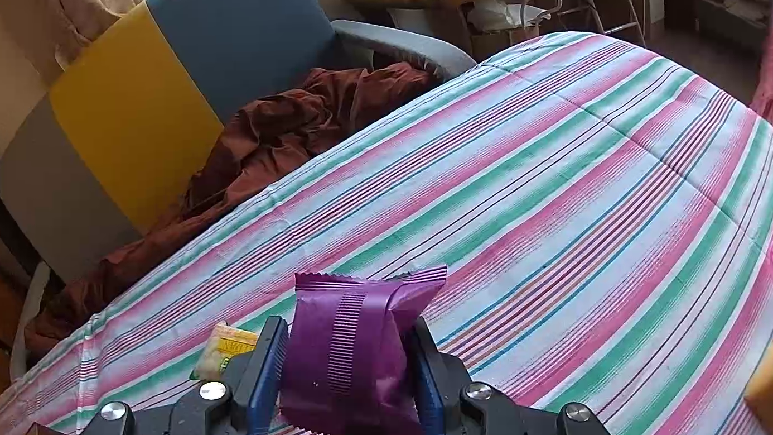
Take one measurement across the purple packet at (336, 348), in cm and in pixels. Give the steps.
True size ≈ 3.5 cm
Opposite edges: (286, 343), (407, 357)
Apparent size = √((407 − 286)² + (357 − 343)²) = 122 px
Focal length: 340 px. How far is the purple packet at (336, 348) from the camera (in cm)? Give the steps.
Depth = focal length × true size / apparent size = 340 × 3.5 / 122 = 9.8 cm
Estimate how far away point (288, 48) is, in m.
0.756
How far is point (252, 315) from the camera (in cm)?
28.5
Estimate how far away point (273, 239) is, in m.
0.336
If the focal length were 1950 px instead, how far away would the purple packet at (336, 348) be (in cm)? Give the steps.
Depth = focal length × true size / apparent size = 1950 × 3.5 / 122 = 55.9 cm
